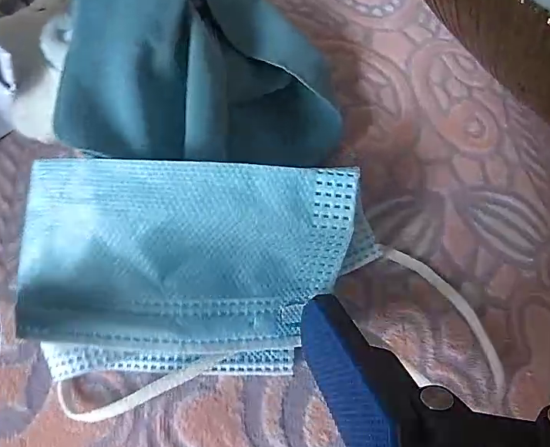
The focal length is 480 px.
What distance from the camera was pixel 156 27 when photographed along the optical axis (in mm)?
127

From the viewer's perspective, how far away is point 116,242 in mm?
115

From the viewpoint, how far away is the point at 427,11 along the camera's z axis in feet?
0.643

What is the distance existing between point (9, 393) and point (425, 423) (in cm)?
11.2

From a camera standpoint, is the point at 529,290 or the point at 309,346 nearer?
the point at 309,346

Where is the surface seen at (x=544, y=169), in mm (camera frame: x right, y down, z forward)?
(105, -17, 160)

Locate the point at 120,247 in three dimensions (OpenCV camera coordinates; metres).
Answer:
(-0.038, 0.006, 0.114)

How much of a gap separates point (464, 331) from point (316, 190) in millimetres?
69

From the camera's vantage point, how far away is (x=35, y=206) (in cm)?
12.0

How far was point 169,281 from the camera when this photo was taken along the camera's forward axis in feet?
0.374

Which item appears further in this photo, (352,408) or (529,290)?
(529,290)

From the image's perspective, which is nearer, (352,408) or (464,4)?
(352,408)

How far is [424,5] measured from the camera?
0.198 m

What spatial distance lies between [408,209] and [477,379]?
2.30 inches

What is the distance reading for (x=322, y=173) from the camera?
0.349ft

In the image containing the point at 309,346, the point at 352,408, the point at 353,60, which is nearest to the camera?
the point at 352,408

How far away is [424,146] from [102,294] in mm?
118

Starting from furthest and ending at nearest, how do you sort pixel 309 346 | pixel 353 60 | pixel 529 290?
pixel 353 60 → pixel 529 290 → pixel 309 346

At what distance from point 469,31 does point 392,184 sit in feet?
0.183

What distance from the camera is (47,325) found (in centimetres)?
11.2

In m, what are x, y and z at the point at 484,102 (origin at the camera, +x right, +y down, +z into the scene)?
(0.085, -0.044, 0.172)

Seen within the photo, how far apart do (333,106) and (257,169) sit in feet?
0.181

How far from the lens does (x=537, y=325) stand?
135 millimetres
